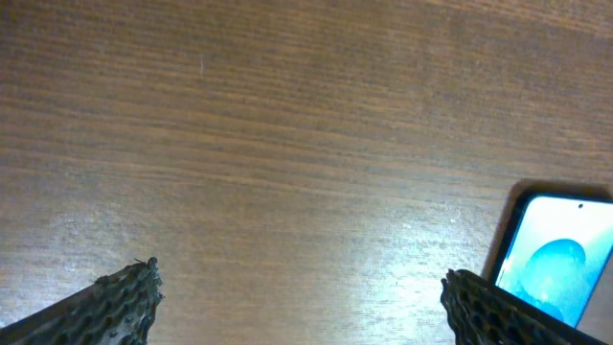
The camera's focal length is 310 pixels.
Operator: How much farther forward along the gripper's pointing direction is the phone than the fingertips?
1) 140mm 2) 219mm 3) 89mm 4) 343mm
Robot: 3
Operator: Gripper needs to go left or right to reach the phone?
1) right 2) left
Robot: 1
